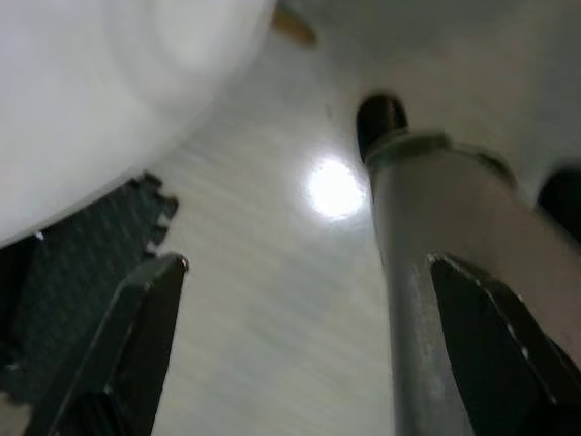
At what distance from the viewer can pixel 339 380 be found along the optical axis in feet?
2.36

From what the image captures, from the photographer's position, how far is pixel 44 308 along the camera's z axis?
2.530 feet

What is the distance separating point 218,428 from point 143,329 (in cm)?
83.2

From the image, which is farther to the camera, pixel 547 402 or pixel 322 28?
pixel 322 28

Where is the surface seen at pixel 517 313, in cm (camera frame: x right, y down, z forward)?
(4.3, 1.8, 8.0)

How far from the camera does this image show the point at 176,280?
0.332 feet

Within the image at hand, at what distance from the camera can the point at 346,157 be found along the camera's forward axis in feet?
2.02

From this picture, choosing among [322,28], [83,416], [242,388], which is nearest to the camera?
[83,416]

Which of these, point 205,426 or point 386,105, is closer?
point 386,105

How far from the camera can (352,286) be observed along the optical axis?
0.66 metres

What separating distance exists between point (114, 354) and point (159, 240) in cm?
64.2

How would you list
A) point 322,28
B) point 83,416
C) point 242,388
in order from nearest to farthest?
point 83,416 < point 322,28 < point 242,388

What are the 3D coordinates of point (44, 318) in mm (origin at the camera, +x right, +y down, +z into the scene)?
(-461, 189, 779)

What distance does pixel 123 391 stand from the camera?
0.07m

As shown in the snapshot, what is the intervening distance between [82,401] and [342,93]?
22.31 inches

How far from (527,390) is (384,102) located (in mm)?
545

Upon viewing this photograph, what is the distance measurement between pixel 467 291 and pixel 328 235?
1.808 feet

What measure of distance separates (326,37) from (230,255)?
35.3 cm

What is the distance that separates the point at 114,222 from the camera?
0.68 m

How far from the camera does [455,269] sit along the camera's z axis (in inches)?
3.98

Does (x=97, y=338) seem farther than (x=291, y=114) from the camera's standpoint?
No

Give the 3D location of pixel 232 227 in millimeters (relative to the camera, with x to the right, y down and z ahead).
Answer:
(-91, 15, 658)

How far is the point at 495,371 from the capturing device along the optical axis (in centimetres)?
8.1
